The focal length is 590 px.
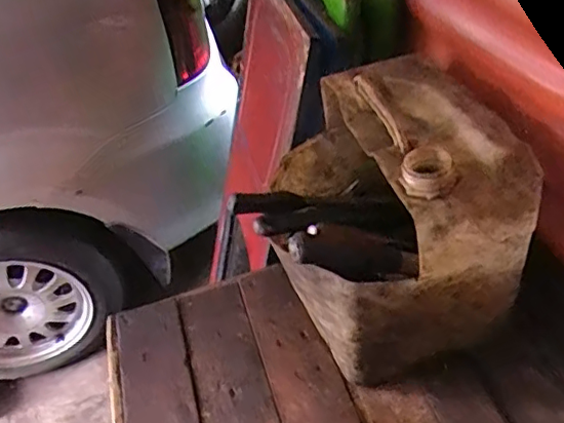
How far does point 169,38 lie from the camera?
144.4 cm

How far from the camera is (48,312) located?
5.333 ft

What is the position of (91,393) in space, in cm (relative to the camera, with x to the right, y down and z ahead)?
(-53.4, 51.0, 166.6)

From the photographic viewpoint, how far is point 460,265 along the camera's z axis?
0.654m

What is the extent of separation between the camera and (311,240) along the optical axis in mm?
696

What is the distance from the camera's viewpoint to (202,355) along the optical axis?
2.751ft

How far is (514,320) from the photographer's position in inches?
29.70

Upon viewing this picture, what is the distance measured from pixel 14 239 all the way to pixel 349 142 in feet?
3.090

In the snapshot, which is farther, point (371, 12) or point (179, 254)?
point (179, 254)

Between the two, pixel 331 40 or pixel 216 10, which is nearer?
pixel 331 40

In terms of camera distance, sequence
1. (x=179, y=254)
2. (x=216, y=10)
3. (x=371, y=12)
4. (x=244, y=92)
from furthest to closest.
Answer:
(x=216, y=10), (x=179, y=254), (x=244, y=92), (x=371, y=12)

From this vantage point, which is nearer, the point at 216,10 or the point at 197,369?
the point at 197,369

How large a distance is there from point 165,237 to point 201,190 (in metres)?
0.163

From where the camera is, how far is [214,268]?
141.2 centimetres

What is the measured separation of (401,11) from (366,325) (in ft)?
1.598

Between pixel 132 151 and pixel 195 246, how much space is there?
1.097 feet

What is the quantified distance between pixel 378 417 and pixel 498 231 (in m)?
0.283

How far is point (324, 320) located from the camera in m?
0.740

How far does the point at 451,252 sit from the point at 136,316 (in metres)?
0.495

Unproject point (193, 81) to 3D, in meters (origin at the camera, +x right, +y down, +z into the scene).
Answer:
(-0.220, -0.321, 1.471)

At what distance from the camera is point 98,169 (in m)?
1.452

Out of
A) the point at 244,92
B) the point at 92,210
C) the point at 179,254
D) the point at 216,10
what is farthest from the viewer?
the point at 216,10

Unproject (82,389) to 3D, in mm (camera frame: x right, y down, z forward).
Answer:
(-562, 501, 1675)
